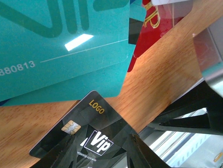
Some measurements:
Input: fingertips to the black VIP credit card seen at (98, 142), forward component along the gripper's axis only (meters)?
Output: ~0.013 meters
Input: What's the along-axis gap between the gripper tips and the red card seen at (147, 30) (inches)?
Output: ~0.9 inches
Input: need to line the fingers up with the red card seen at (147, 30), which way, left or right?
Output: Right
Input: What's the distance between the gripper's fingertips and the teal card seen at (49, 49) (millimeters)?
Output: ~65 millimeters
